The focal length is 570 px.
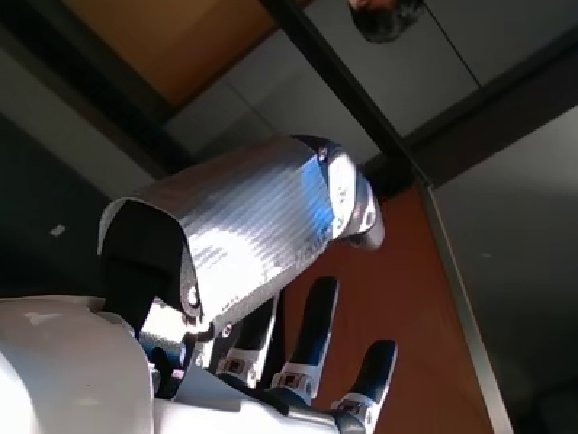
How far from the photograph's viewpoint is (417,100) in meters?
2.541

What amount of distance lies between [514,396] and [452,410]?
3.036 m

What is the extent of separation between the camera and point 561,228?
8.048 feet

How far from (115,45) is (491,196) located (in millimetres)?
1851

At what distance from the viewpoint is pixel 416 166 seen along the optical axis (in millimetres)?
867

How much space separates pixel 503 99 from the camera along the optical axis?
7.957ft

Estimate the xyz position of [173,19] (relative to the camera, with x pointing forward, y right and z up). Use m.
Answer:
(2.613, -0.529, 0.905)

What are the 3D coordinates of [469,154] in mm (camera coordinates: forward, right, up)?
(2364, 742, 256)

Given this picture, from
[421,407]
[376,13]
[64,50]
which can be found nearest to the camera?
[421,407]

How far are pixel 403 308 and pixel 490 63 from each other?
198.2 centimetres

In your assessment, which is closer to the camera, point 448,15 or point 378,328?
point 378,328

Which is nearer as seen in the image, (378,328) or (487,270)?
(378,328)

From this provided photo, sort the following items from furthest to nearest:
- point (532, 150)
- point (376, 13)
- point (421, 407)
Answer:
point (532, 150)
point (376, 13)
point (421, 407)

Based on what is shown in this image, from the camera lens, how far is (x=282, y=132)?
8.847ft

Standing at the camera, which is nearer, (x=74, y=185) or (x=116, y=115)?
(x=116, y=115)

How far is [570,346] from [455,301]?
267.1cm

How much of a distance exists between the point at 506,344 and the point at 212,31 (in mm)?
2142

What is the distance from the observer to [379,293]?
2.518ft

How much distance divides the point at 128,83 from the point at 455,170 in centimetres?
158.7

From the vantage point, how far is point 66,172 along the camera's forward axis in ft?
8.481

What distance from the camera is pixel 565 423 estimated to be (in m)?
3.075

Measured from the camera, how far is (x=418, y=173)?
0.868m

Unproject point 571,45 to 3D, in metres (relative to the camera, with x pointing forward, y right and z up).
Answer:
(2.328, 1.142, 0.693)
